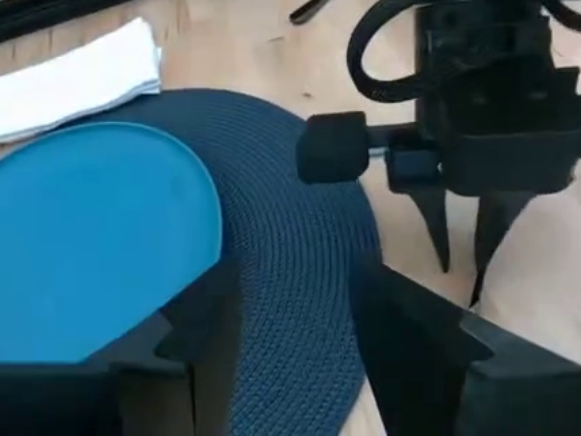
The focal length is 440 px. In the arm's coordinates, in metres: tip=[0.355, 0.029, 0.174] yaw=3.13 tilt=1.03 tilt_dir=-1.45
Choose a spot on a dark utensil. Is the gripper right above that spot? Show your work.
Dark utensil: pixel (301, 15)
Where the gripper would land: (335, 415)
Offset right in the picture ≈ 0.010 m (measured parallel to the ground, though from here the point appears left of the landing spot)
Offset up in the picture ≈ 0.392 m
Picture right, in the arm's axes = (cos(yaw), sin(yaw)) = (cos(3.13), sin(3.13)) = (-1.000, 0.012)
Picture up, in the arm's axes = (-sin(yaw), cos(yaw)) = (-0.012, -1.000)
Move = offset right × picture right + offset up × picture up = 0.010 × (-1.000, 0.012) + 0.392 × (-0.012, -1.000) = (-0.015, -0.392) m
New position = tip + move = (0.355, 0.029) + (-0.015, -0.392) = (0.340, -0.363) m
Length of the move = √((-0.015)² + (-0.392)²) = 0.392 m
Lined up (within 0.02 m)? 0.392 ≥ 0.02, so no
